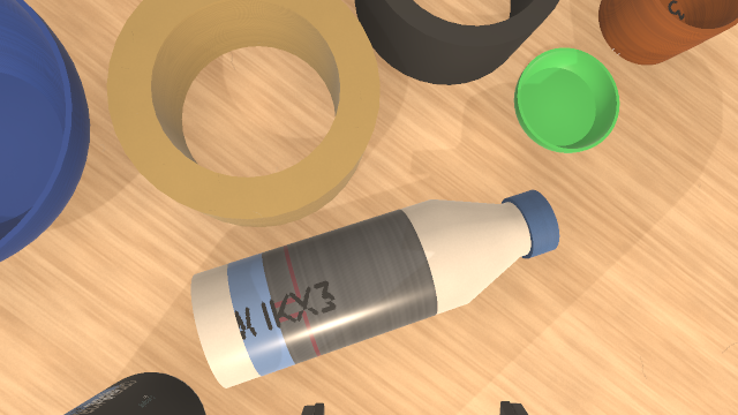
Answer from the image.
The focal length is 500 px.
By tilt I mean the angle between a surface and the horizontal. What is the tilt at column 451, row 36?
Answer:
approximately 1°
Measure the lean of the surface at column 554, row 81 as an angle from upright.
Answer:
approximately 90°
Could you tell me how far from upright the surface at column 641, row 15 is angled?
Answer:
approximately 2°
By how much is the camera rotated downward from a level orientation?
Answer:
approximately 81°
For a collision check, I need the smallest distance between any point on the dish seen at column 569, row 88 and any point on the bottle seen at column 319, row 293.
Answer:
approximately 3 centimetres
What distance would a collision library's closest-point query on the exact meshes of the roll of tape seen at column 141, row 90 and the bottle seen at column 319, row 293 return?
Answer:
approximately 1 centimetre
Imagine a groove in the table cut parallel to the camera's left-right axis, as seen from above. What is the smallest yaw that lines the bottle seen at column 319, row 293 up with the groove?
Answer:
approximately 18°
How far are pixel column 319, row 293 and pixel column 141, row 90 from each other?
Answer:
approximately 11 centimetres
